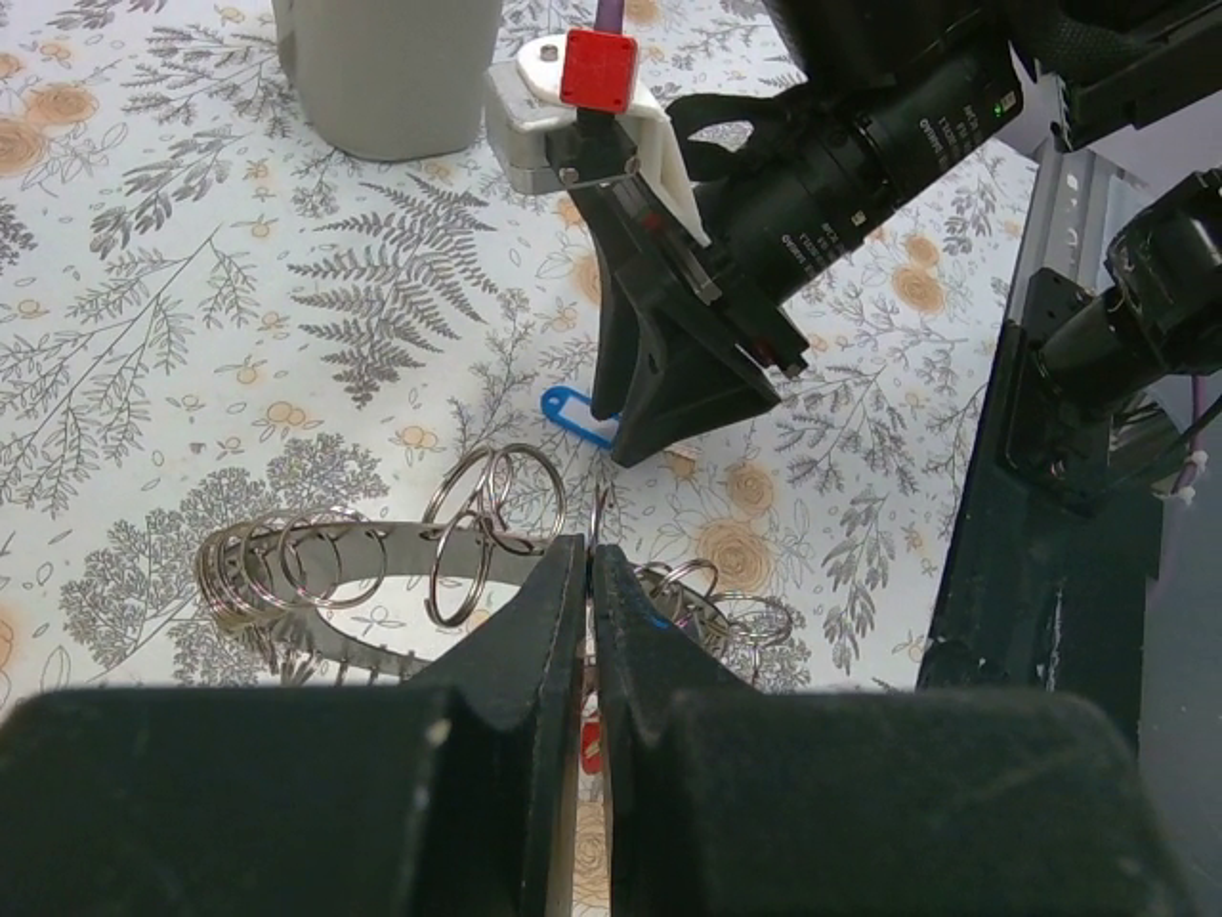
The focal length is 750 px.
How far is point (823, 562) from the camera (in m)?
0.380
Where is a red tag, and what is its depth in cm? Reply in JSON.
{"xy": [600, 58], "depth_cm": 20.3}
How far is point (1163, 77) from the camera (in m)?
0.220
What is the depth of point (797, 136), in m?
0.257
